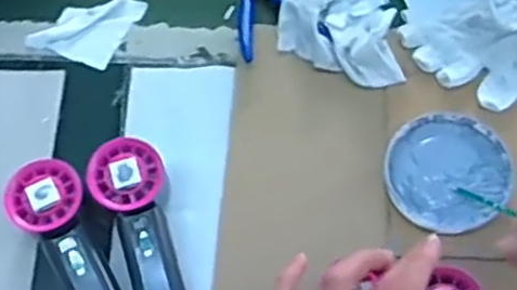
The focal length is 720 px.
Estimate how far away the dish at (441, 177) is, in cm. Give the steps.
Edge pixels: (383, 174), (514, 174)
True size ~ 10.6 cm
Size in the image = 514 - 383 = 131 px
Depth = focal length * true size / size in the image = 720 * 10.6 / 131 = 58.3 cm
